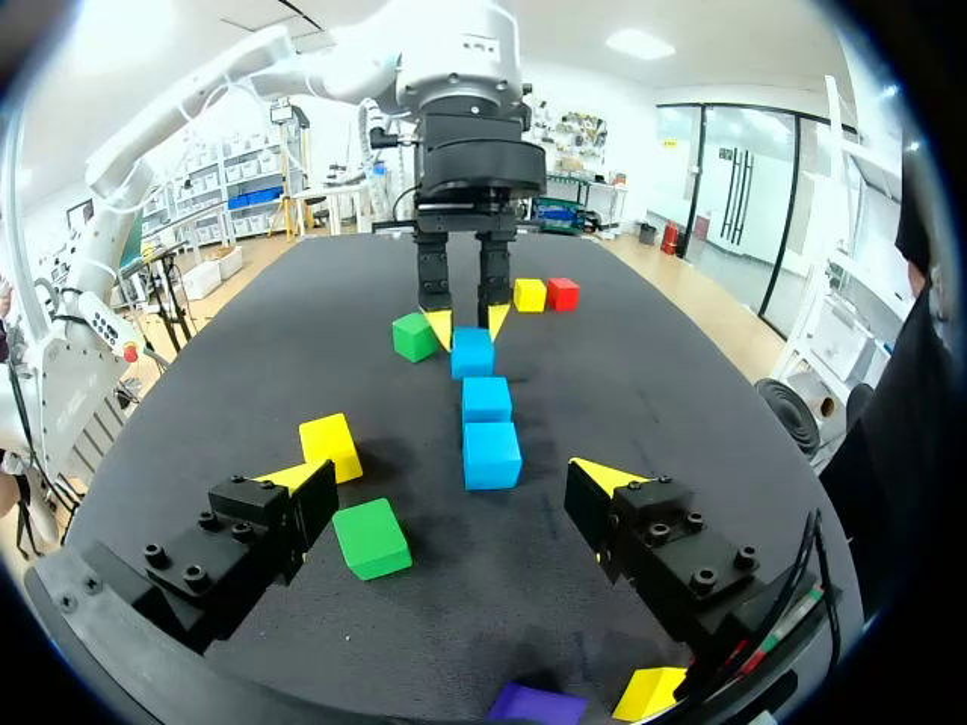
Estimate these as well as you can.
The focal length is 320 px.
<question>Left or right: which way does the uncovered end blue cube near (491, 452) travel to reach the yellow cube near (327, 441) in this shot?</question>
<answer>Left.</answer>
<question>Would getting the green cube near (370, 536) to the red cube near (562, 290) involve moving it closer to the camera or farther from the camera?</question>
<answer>Farther.</answer>
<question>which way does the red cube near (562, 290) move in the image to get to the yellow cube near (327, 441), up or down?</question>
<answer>Down.</answer>
